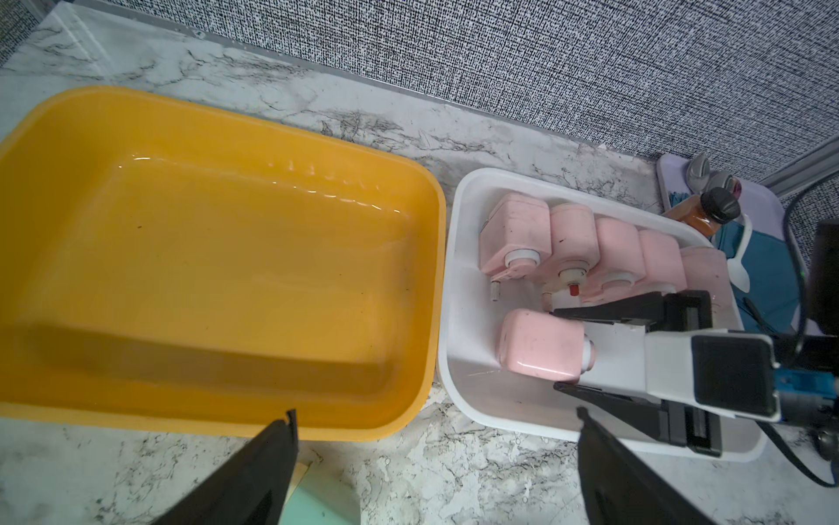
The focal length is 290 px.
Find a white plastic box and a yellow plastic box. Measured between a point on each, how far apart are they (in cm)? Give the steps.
White plastic box: pixel (511, 401), depth: about 30.7 cm
Yellow plastic box: pixel (223, 257), depth: about 29.1 cm
Gap in the image plane: about 32.3 cm
Depth gap = 30.7 - 29.1 = 1.6 cm
Straight-line distance = sqrt(gap in the image plane^2 + depth gap^2) = sqrt(32.3^2 + 1.6^2) = 32.3 cm
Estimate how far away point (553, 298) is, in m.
0.36
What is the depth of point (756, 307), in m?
0.44
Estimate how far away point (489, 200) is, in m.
0.35
